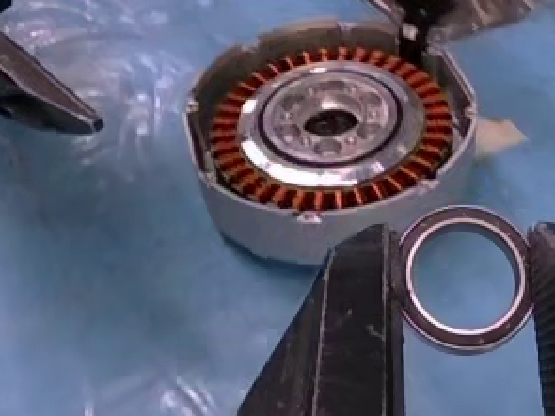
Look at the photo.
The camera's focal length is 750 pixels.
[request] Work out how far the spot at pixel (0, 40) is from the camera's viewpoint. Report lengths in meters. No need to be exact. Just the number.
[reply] 0.19
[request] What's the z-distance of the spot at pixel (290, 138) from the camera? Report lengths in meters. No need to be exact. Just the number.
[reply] 0.24
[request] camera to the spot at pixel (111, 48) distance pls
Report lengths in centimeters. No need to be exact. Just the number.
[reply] 33
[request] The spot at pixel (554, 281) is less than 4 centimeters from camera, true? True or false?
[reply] False.
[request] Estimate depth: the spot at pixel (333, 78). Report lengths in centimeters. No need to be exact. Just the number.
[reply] 25
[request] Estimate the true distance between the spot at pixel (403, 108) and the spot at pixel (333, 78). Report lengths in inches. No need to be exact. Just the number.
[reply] 1
